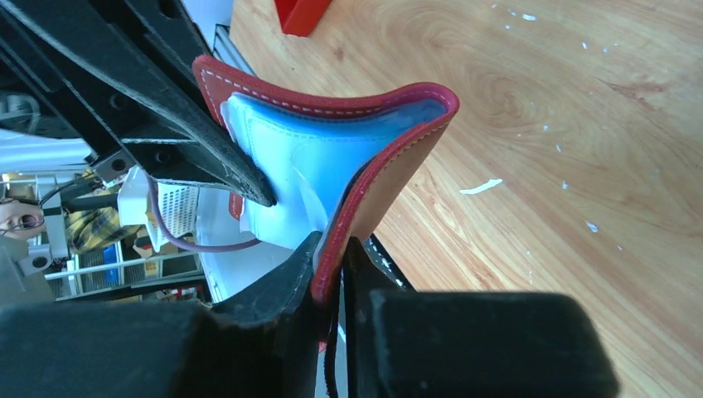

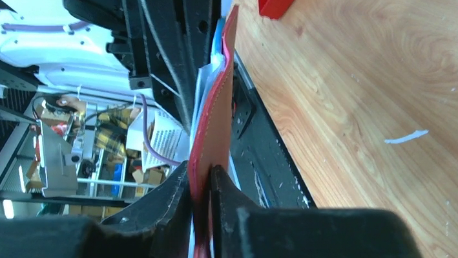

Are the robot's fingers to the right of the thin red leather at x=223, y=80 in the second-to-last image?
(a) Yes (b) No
a

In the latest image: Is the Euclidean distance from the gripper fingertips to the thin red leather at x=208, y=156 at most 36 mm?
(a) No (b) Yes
b

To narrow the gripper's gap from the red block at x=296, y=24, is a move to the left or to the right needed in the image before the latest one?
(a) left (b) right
a

